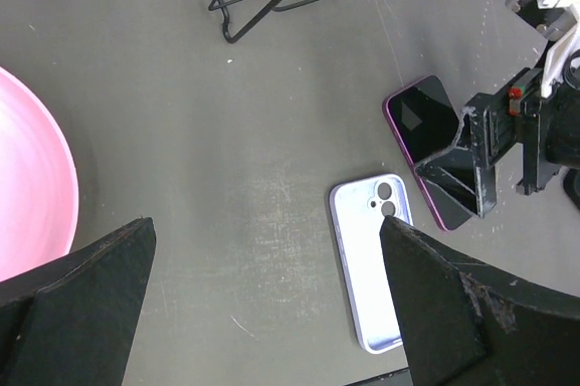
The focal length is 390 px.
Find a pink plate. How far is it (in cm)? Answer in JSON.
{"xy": [7, 177], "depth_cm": 25.5}
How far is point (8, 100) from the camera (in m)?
0.247
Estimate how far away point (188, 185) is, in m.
0.303
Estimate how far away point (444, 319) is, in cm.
9.4
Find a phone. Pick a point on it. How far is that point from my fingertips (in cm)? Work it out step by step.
Where the fingertips would meet: at (265, 228), depth: about 14.9 cm
Phone: at (360, 204), depth: about 35.4 cm
Forward = object depth - fingertip depth = 35.4 - 14.9 = 20.5 cm
Right of the fingertips: about 8.6 cm
Down from the fingertips: about 0.5 cm
Total distance = sqrt(forward^2 + right^2 + down^2) = sqrt(20.5^2 + 8.6^2 + 0.5^2) = 22.2 cm
